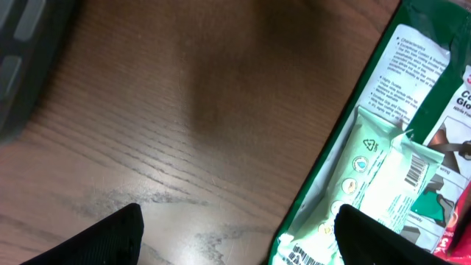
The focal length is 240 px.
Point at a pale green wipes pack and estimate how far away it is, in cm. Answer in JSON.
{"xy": [386, 166], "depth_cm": 18.5}
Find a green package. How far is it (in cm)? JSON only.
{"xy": [413, 88], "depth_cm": 19.7}
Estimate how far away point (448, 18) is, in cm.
19.9
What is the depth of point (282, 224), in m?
0.21
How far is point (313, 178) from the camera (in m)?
0.21
